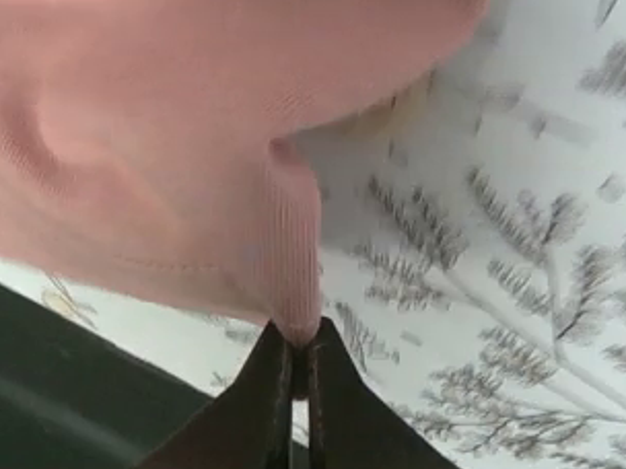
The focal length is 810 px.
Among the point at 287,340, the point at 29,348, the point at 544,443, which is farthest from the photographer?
the point at 29,348

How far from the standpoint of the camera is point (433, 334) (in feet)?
0.58

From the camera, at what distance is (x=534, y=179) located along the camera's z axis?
0.14 m

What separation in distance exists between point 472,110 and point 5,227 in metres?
0.10

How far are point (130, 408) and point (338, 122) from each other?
13.3 cm

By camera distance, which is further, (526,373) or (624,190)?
(526,373)

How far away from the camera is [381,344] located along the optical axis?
0.19m

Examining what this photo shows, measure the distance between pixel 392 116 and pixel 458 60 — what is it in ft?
0.05

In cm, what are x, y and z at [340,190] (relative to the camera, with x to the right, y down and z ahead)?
(0.5, -0.9, 15.8)

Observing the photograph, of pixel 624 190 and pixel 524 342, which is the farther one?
pixel 524 342

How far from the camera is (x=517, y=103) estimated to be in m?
0.13

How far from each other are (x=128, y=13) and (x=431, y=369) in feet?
0.33

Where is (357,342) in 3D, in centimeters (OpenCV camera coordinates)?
(1.0, 2.5, 18.8)

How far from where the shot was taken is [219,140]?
14.1cm

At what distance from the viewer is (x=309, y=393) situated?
4.19 inches

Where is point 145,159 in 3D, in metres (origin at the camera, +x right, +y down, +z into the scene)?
(-0.031, -0.014, 0.148)

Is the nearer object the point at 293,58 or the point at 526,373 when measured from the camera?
the point at 293,58

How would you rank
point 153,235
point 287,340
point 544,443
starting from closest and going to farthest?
point 287,340, point 153,235, point 544,443

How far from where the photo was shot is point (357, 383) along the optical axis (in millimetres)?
109

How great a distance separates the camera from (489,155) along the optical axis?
142mm

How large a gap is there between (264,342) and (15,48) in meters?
0.07

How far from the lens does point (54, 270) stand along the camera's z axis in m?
0.19

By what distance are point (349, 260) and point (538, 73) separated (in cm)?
5.9
